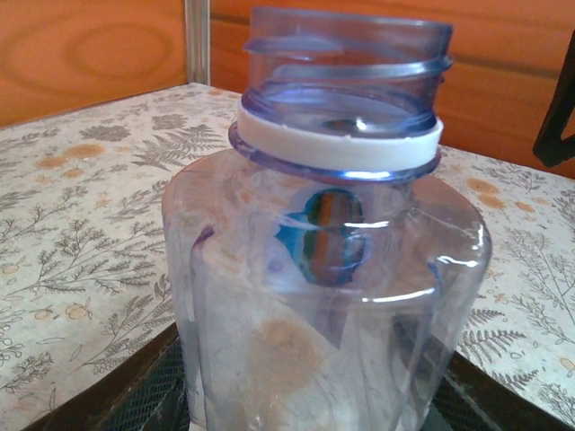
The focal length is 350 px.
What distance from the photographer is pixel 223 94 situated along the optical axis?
66.6 cm

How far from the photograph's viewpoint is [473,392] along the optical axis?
58 mm

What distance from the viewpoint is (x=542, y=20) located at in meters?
0.481

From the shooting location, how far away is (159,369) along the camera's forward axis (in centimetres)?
6.5

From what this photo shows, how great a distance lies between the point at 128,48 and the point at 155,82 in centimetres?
8.7

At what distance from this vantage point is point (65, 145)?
41.1cm

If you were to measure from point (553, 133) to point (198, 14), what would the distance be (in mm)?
688

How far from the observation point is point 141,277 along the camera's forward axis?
0.248m

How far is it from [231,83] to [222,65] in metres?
0.040

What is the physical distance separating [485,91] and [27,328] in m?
0.630

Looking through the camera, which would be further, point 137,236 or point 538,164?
point 538,164

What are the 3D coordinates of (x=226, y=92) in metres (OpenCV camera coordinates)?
(-0.119, -0.239, 0.681)

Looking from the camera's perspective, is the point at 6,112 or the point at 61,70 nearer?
the point at 6,112

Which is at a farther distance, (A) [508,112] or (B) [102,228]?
(A) [508,112]

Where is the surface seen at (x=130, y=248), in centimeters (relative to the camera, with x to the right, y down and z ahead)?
(-12.3, 2.6, 27.3)

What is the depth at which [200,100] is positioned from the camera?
61.7 cm

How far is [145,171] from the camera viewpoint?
0.380 m
